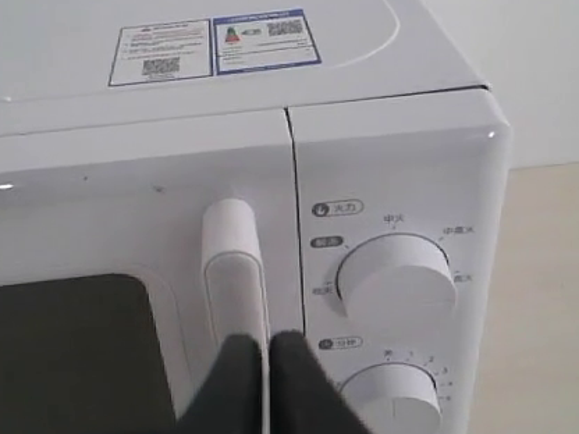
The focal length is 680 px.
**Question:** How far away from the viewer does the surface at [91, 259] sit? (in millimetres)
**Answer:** Around 266 millimetres.

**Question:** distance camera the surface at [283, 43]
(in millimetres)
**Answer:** Estimated at 312 millimetres.

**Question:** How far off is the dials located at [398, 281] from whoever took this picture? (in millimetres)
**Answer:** I'd say 268 millimetres.

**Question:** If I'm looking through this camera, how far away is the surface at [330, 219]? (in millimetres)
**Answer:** 263 millimetres from the camera.

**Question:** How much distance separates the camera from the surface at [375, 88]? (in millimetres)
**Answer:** 271 millimetres from the camera.

